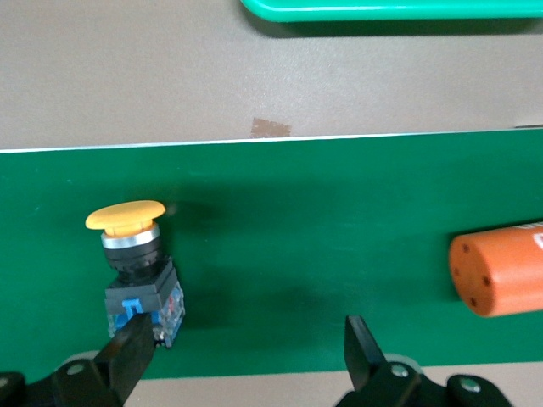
Prompt: Does a rightward nudge carry the orange cylinder at (495,264) toward the centre or away from the centre of the image?
Response: away from the centre

Prompt: As the wrist camera sees it, which direction, left or right, takes the gripper away from contact with the orange cylinder at (495,264)?
Response: left

